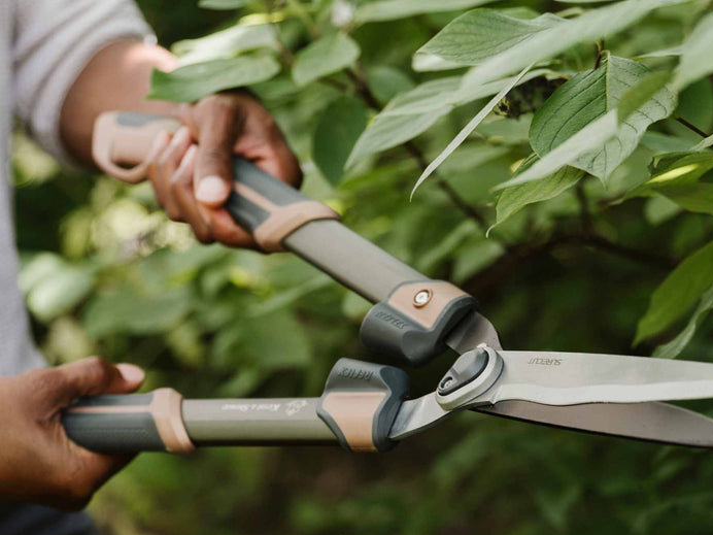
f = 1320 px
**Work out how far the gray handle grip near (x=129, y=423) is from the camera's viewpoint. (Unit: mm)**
Its depth is about 1141 mm.

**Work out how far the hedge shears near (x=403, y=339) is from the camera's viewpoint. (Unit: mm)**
Its depth is about 1023 mm.

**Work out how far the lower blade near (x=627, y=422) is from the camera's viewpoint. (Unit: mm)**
Its depth is about 898 mm.

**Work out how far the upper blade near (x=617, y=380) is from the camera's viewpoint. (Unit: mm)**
Its depth is about 860 mm.

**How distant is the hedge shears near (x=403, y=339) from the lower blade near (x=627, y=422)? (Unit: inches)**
It's about 8.2 in.

